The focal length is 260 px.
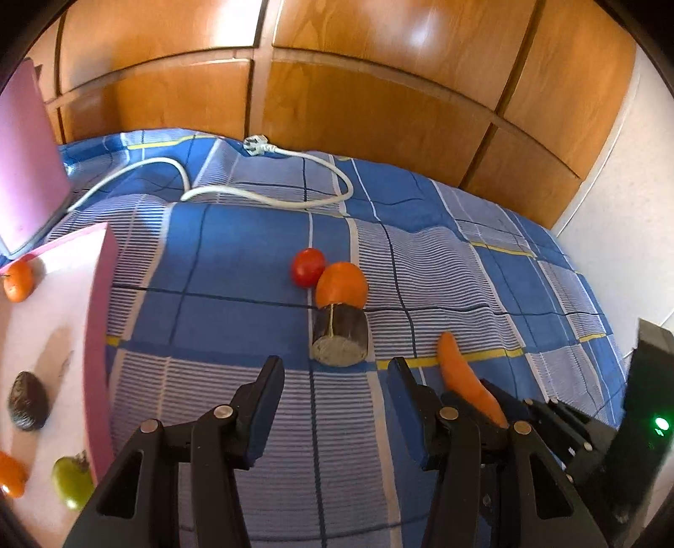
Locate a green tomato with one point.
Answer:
[72, 485]

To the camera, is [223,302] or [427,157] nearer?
[223,302]

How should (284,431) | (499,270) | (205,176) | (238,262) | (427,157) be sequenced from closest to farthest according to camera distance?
(284,431), (238,262), (205,176), (499,270), (427,157)

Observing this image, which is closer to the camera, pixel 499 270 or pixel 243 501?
pixel 243 501

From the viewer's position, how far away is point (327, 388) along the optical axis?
0.495ft

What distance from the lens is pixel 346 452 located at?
12.7 centimetres

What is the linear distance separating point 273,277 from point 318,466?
135 mm

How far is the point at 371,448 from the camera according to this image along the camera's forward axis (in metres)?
0.131

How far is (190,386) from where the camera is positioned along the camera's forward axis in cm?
12.9

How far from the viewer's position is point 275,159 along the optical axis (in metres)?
0.302

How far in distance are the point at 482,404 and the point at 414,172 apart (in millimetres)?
379

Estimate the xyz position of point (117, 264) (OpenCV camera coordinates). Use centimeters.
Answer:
(-18.4, -2.5, 16.1)

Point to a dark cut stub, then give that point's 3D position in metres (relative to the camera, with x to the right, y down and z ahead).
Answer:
[339,337], at (0.003, 0.025, 0.142)

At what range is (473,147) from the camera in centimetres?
35.1

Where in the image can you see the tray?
(99, 337)

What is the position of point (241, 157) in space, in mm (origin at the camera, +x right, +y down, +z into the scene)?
(-127, -185, 301)

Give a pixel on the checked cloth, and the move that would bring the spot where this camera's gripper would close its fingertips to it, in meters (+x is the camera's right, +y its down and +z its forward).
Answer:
[236, 269], offset (-0.075, -0.053, 0.058)

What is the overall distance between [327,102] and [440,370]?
354mm

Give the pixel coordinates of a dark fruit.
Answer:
(28, 401)

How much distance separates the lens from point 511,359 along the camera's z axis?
19.3 centimetres

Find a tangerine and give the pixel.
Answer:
(18, 282)

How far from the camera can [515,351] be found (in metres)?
0.199

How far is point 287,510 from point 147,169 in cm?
38.1
